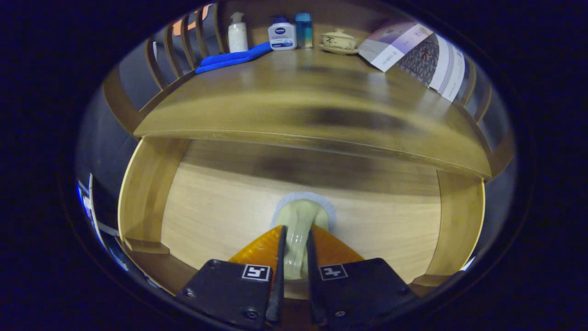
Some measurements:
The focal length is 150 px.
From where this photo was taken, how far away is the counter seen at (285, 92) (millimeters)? 109 mm or so.
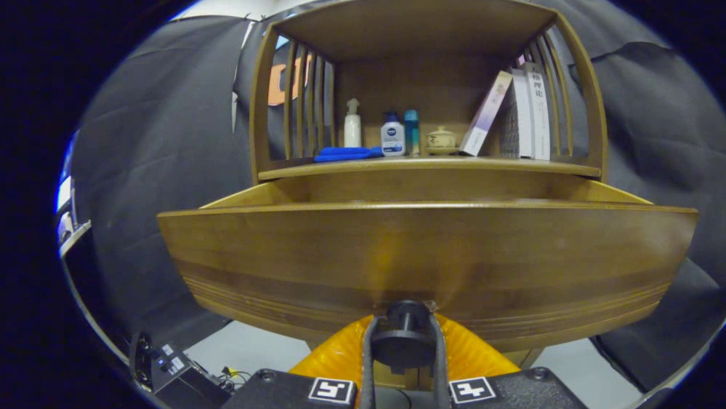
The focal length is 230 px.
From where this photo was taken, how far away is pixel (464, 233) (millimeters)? 117 mm or so.
